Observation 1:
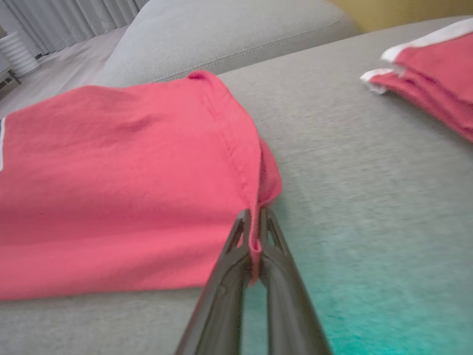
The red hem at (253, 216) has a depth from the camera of 0.10 metres.
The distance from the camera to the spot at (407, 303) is 0.08 metres.
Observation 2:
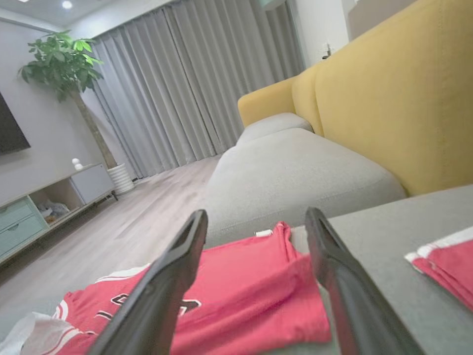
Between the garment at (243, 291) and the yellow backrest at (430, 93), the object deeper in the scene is the yellow backrest.
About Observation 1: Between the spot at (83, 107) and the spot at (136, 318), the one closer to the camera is the spot at (136, 318).
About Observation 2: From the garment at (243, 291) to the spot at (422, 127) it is 0.48 metres.
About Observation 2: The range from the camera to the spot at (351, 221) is 0.36 metres.
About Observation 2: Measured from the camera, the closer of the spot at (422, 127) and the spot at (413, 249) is the spot at (413, 249).
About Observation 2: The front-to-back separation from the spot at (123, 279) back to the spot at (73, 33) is 3.11 metres.
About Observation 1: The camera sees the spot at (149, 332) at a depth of 0.10 metres.
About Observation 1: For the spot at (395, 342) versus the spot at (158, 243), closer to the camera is the spot at (395, 342).
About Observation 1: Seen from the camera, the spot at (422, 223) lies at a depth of 0.10 metres.
